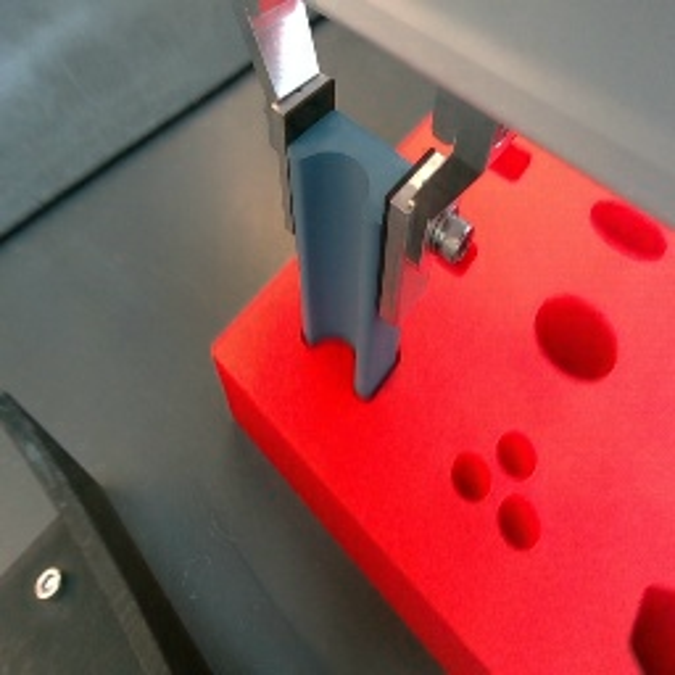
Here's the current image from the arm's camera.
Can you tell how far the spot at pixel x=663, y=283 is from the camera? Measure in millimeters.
195 millimeters
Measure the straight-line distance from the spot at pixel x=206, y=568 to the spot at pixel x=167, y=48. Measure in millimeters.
303 millimeters
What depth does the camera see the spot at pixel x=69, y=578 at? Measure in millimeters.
177 millimeters
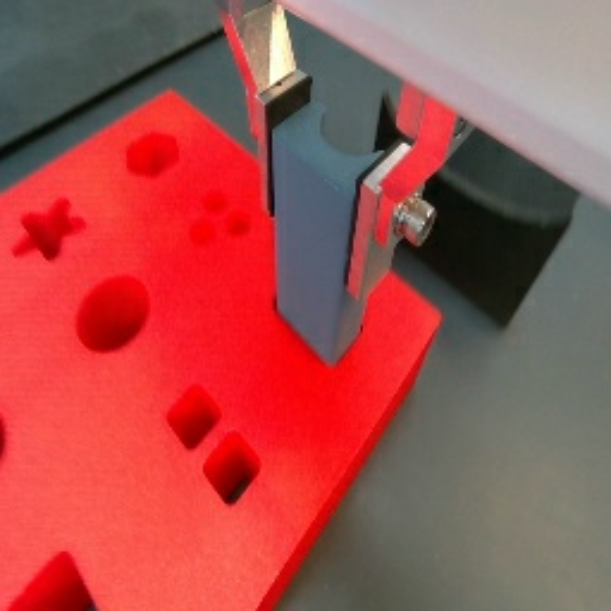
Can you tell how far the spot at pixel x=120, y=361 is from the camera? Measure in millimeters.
170 millimeters
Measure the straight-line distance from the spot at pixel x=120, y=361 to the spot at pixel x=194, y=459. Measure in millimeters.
52 millimeters
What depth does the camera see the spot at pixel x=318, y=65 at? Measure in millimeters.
385 millimeters
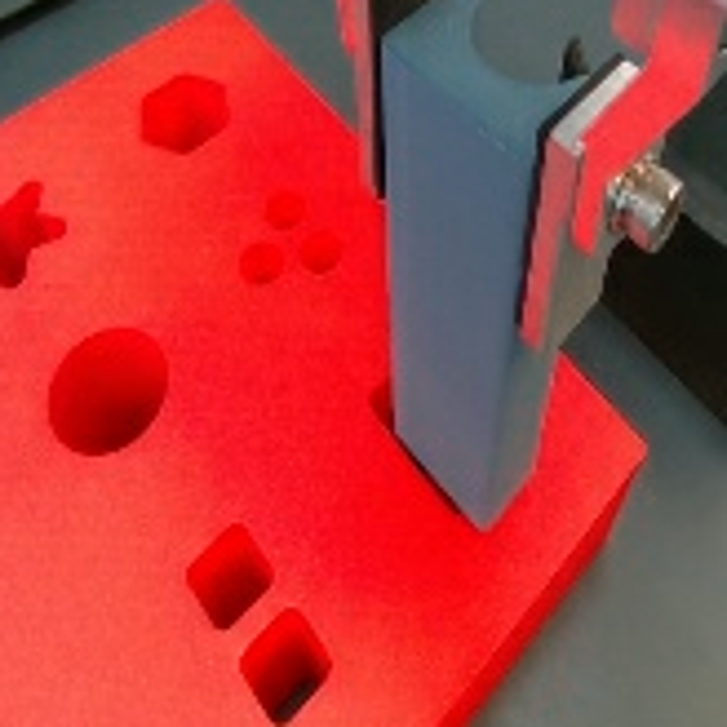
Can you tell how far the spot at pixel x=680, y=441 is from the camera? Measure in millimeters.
256 millimeters
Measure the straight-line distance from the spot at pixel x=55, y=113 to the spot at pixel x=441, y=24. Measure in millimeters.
194 millimeters
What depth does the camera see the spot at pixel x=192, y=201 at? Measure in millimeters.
250 millimeters
